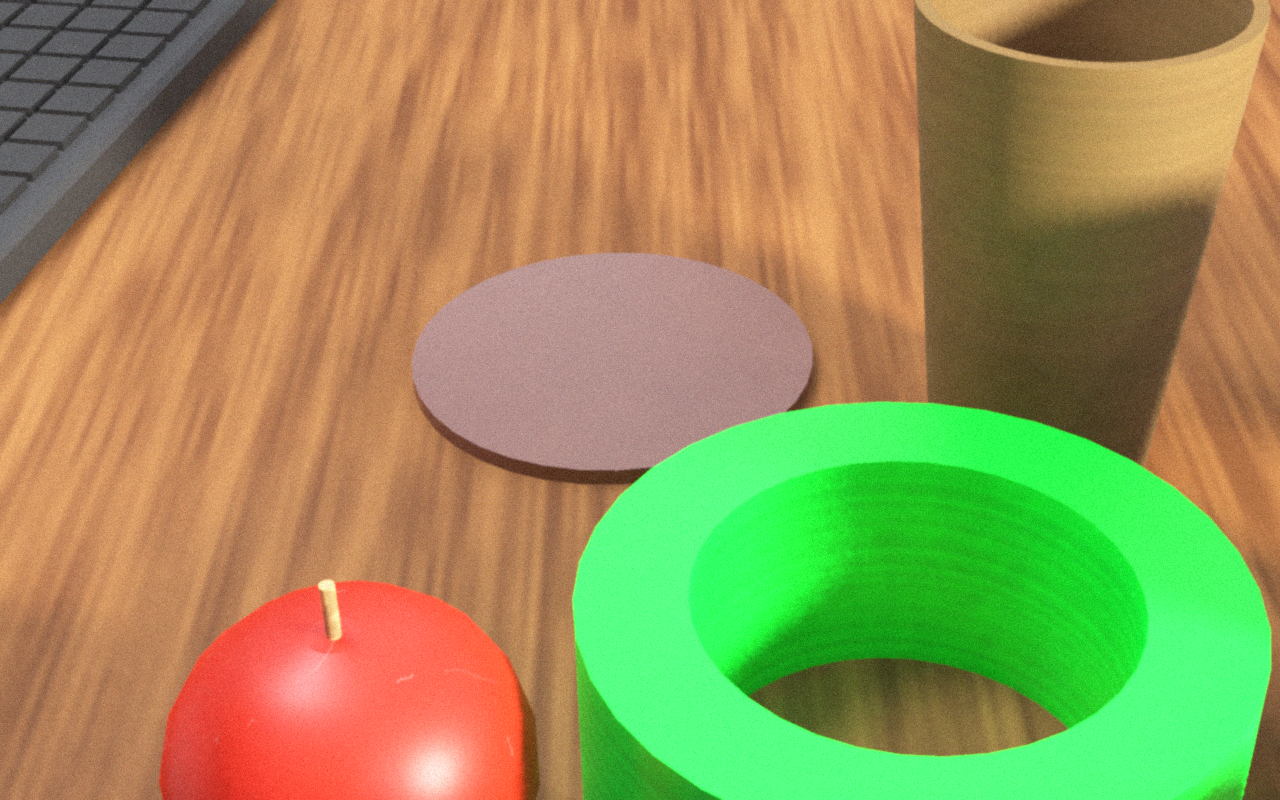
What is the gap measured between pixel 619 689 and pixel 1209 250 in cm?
27.1

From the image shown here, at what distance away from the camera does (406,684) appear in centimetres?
29.5

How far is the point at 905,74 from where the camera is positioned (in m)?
0.60

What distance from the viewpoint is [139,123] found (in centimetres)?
56.4

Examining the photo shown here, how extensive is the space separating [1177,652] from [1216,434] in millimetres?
144

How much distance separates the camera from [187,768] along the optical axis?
296 millimetres

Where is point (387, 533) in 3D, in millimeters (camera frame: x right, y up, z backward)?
(-55, -29, -415)

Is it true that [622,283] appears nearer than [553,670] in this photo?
No

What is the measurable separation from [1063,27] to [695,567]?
0.505ft

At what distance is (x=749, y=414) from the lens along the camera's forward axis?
1.451ft

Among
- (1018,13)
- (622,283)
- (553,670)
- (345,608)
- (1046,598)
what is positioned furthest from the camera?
(622,283)

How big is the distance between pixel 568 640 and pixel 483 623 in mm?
18

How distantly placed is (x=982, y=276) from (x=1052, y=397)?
3.1 cm

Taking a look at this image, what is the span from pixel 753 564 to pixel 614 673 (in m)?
0.06

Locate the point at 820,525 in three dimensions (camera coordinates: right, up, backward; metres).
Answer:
(0.034, -0.023, -0.357)

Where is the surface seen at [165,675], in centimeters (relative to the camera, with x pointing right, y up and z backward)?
(-9.4, -5.4, -37.8)

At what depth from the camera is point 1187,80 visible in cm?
34.7

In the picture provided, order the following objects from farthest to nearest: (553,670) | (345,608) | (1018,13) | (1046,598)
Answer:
(1018,13) → (553,670) → (1046,598) → (345,608)

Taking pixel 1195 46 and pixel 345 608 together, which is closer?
pixel 345 608

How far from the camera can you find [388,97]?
59.7 cm

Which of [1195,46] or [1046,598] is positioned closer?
[1046,598]

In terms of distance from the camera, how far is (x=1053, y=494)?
342 millimetres

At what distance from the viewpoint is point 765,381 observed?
45.3cm
